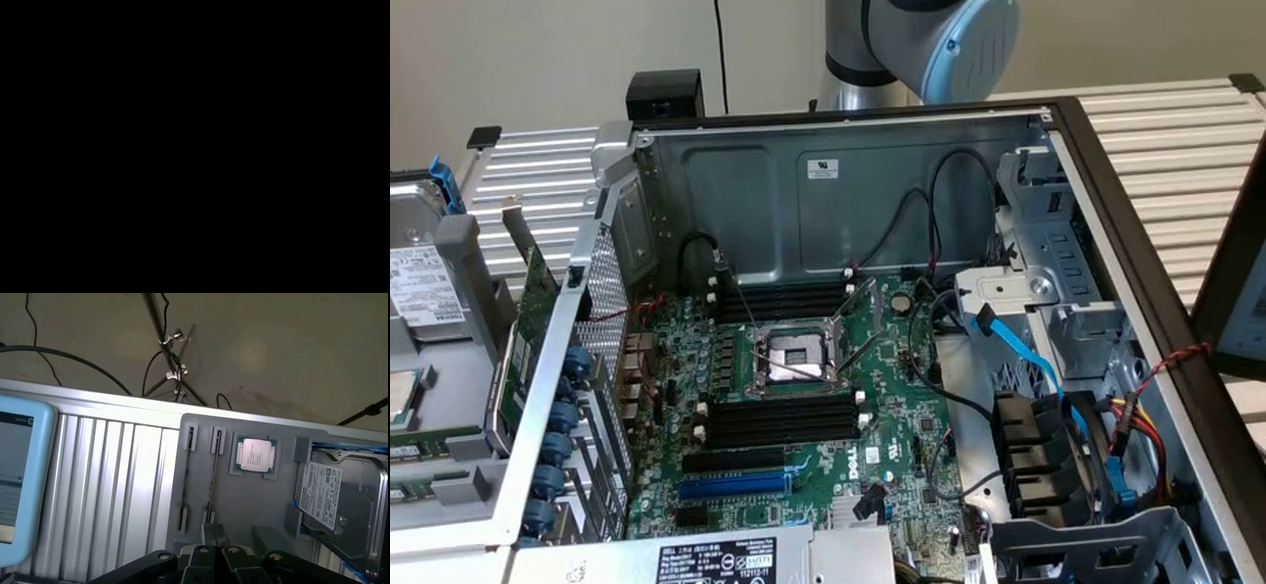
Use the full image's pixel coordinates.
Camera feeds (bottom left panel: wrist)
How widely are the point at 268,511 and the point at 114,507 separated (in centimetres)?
21.5

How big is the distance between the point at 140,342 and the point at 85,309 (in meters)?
0.319

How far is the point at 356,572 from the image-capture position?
0.201m

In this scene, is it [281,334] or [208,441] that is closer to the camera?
[208,441]

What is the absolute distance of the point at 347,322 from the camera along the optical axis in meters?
1.202

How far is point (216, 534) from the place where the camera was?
0.405ft

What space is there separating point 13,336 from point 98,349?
0.429 metres

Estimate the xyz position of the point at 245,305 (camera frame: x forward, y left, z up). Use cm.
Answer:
(118.9, -26.3, 68.3)

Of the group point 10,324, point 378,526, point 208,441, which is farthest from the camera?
point 10,324

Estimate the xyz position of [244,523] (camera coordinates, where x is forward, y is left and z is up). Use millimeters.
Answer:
(329, -70, -113)

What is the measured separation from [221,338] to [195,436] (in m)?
1.027

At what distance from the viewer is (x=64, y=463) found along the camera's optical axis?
0.334 meters

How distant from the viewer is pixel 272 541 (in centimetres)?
28.2

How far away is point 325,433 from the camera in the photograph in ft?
1.080

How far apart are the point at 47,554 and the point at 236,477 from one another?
28.9 cm

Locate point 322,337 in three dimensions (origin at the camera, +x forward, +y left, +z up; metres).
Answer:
(1.199, -0.654, 0.530)

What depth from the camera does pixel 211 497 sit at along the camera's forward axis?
0.326 meters

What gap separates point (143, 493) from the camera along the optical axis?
339 millimetres

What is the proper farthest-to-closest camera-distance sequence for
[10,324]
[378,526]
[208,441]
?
[10,324] > [208,441] > [378,526]

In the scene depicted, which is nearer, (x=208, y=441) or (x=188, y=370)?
(x=208, y=441)

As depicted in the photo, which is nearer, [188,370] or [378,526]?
[378,526]

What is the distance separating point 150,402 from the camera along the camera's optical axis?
1.100ft

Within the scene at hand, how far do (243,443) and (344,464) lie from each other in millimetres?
121
